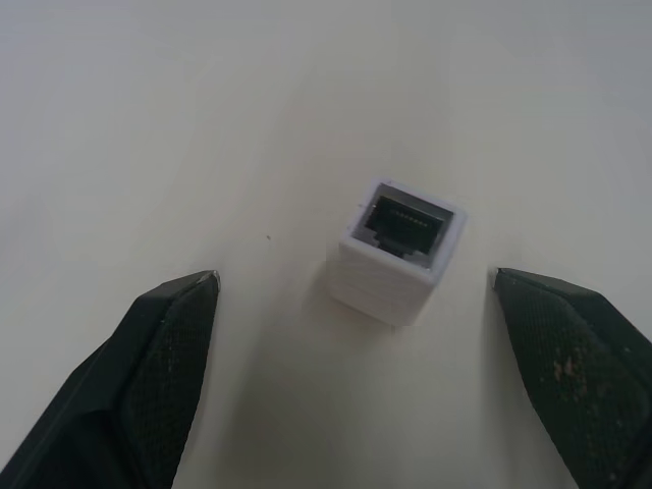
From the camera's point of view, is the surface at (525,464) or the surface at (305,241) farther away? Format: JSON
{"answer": "surface at (305,241)"}
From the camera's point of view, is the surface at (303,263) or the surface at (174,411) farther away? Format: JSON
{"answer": "surface at (303,263)"}
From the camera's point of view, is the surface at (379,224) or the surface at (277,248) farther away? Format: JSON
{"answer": "surface at (277,248)"}
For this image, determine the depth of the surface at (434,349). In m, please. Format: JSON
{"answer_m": 0.096}
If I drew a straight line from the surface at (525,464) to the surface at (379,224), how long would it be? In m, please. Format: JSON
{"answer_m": 0.061}
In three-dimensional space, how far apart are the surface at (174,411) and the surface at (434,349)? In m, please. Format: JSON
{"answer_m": 0.058}
